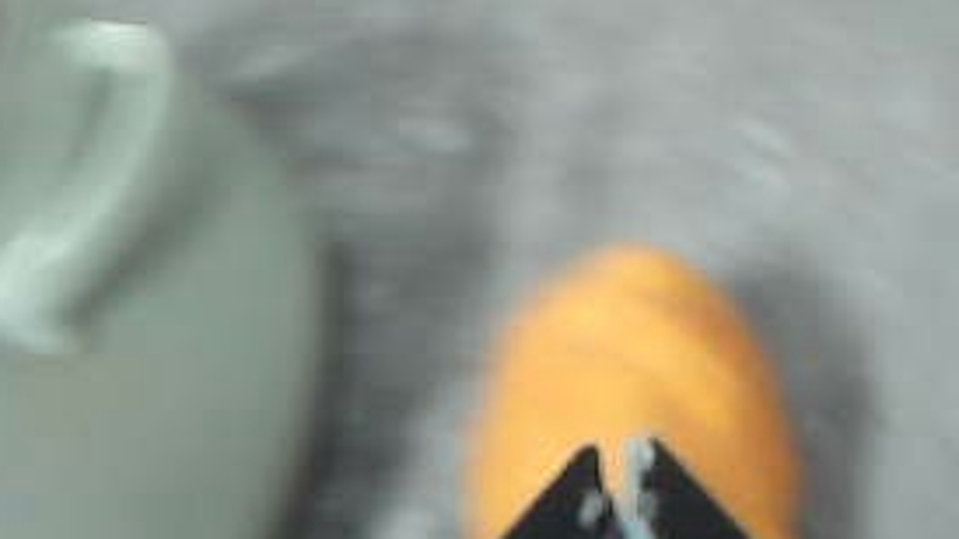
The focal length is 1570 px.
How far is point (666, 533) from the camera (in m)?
0.110
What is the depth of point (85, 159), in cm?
33.6
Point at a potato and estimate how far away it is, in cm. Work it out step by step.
Position in the image: (631, 386)
Opposite edges: (485, 395), (792, 424)
Span in the image = sqrt((792 - 485)^2 + (424 - 395)^2) = 308 px
True span ≈ 6.2 cm
Depth = focal length * true span / span in the image = 1570 * 6.2 / 308 = 31.6 cm
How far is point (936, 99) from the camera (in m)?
0.375
